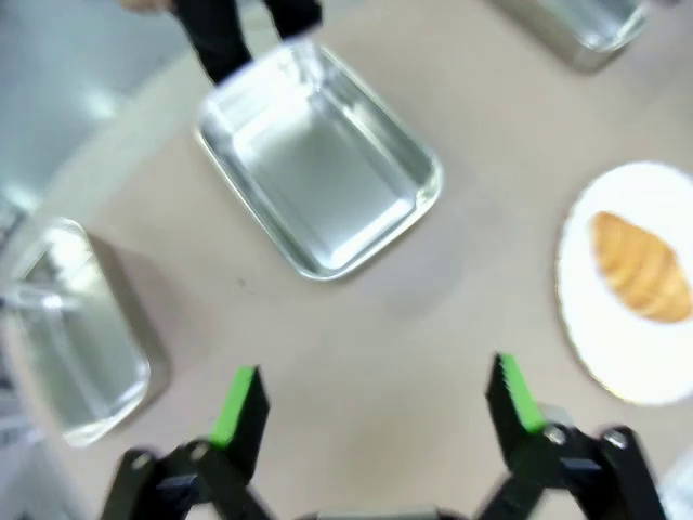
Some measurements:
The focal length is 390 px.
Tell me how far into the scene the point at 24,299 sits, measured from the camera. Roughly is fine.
0.30 m
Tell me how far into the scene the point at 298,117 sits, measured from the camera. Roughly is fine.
0.34 m
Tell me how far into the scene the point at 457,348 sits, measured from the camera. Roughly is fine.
0.30 m
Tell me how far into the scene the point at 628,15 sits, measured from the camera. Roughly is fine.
0.29 m
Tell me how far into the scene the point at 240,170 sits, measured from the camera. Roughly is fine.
0.33 m
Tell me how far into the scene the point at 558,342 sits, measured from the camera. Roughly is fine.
0.29 m
